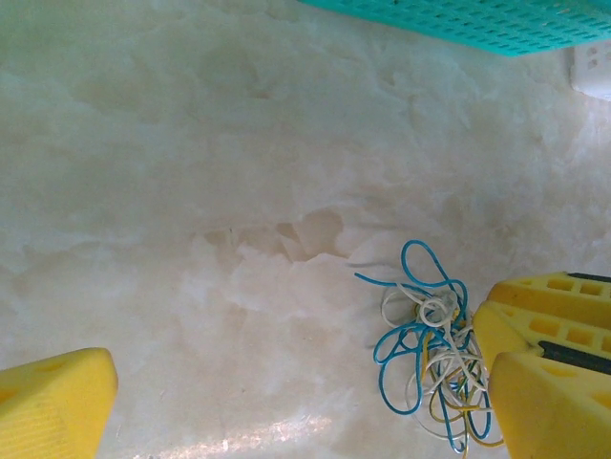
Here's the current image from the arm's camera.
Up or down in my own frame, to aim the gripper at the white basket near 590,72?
up
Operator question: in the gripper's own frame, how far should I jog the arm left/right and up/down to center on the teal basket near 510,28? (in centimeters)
right: 11.9 centimeters and up: 8.4 centimeters
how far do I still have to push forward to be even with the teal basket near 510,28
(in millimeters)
about 175 millimeters
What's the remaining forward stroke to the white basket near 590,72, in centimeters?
about 26.0 centimeters
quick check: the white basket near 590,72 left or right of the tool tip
right
